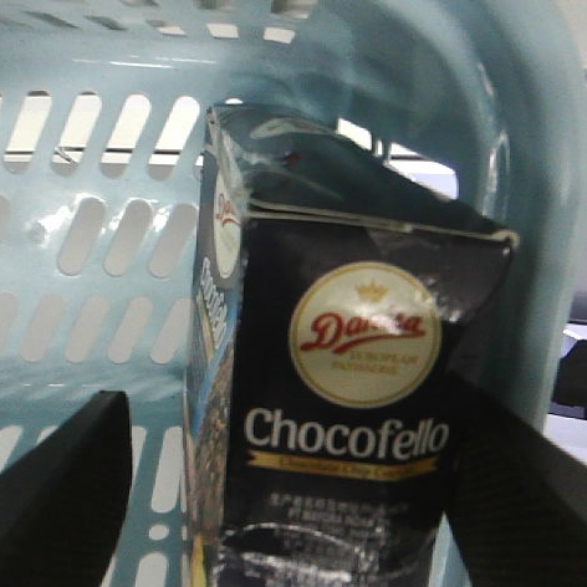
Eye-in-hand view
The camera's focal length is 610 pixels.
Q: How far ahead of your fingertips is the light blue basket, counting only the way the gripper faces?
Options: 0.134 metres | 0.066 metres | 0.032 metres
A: 0.134 metres
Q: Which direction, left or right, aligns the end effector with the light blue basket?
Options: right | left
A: left
